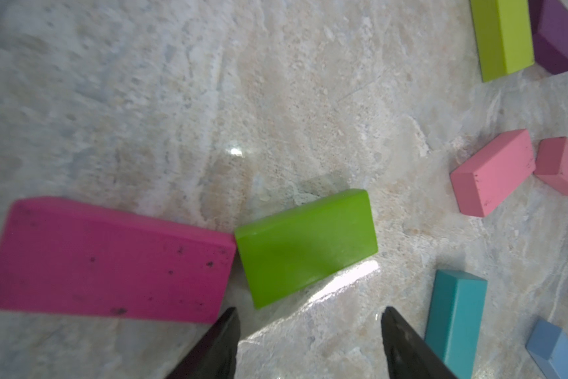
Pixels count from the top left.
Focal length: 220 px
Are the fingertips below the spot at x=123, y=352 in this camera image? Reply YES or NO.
NO.
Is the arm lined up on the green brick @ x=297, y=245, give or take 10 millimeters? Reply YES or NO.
NO.
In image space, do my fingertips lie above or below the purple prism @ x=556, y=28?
Below.
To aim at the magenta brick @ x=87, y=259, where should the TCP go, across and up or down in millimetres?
Left by 67 millimeters, then up by 41 millimeters.
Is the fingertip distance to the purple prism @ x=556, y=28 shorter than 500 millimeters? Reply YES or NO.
YES.
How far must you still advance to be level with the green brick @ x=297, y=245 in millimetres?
Roughly 9 millimeters.
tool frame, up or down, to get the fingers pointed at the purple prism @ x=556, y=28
Up.
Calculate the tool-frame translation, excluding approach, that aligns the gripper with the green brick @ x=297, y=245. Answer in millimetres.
Left by 6 millimeters, then up by 28 millimeters.
